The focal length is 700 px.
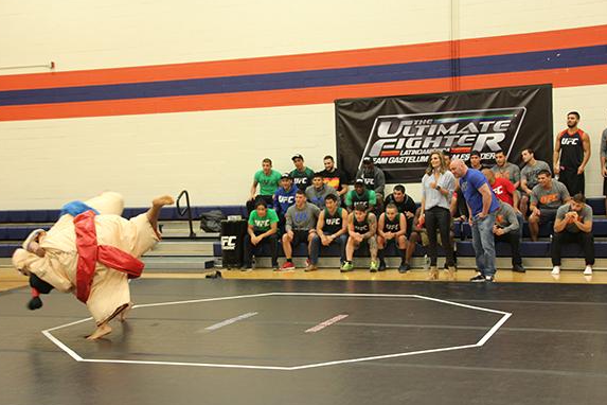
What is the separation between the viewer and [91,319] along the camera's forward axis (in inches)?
254

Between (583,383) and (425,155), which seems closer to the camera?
(583,383)

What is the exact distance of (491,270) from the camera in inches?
318

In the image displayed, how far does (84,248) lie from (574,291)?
4823 mm

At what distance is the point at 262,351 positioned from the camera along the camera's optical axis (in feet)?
16.3

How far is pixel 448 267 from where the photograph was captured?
28.6 feet

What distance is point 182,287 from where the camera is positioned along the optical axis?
8111mm

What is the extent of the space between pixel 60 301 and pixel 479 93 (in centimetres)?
684

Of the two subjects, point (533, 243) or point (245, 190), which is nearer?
point (533, 243)

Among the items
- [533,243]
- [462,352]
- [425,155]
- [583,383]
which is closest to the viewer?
[583,383]

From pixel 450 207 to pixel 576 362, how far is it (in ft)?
14.4

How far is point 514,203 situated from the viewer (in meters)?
9.58

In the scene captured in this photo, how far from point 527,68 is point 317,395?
811 centimetres

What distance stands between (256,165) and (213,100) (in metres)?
1.39

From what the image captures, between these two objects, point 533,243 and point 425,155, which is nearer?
point 533,243

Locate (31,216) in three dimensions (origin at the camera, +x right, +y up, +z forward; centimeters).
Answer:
(-496, -26, 1268)

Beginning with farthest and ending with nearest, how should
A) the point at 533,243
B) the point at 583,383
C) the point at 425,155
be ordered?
1. the point at 425,155
2. the point at 533,243
3. the point at 583,383

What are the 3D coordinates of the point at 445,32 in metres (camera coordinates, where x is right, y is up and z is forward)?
(2.23, 2.67, 10.94)

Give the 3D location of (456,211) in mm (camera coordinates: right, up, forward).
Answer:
(2209, -130, 10084)

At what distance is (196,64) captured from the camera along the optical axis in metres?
12.1

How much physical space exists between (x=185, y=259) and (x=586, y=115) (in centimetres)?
642

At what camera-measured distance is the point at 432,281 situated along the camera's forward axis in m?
8.10

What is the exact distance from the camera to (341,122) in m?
11.5
